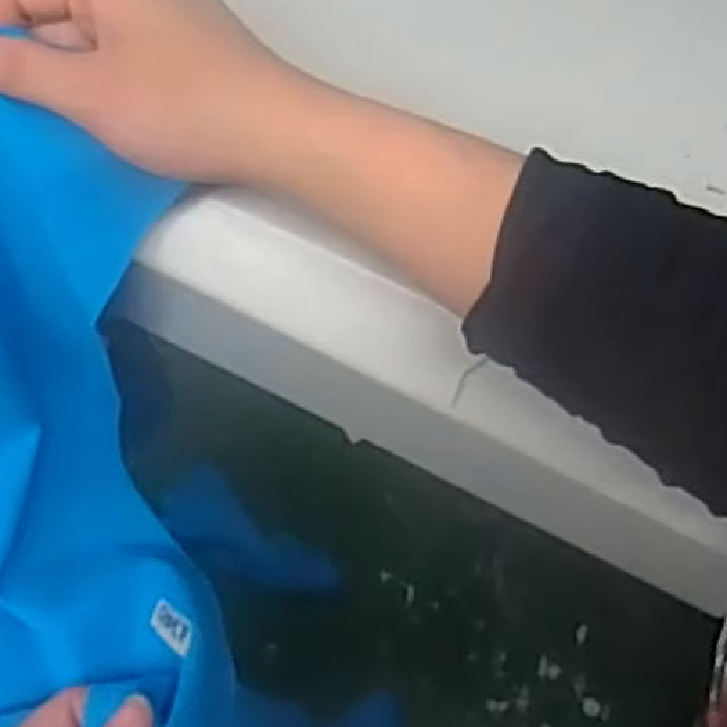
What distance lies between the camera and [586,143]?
1.425ft

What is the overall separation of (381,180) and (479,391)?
98 mm

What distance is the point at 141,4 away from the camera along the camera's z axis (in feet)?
1.134

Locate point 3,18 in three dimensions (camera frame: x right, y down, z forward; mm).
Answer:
(-126, -120, 365)

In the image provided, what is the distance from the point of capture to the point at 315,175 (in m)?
0.343

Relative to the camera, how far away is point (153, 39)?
0.343 meters

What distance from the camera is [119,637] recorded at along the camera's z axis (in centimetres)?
49.7

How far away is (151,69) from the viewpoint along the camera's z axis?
342 mm

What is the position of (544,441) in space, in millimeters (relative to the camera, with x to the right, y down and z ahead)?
(65, 26, 398)

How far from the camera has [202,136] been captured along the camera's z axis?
0.342 metres

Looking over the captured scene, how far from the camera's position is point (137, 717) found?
0.429 m

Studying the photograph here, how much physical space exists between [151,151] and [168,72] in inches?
1.03

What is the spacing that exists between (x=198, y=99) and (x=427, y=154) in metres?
0.076

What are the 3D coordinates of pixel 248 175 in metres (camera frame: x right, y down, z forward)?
(-0.037, -0.061, 0.345)

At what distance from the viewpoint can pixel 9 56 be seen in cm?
35.3
